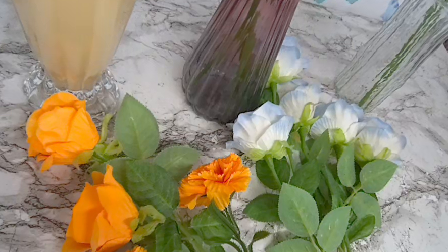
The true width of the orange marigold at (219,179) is 41 mm.
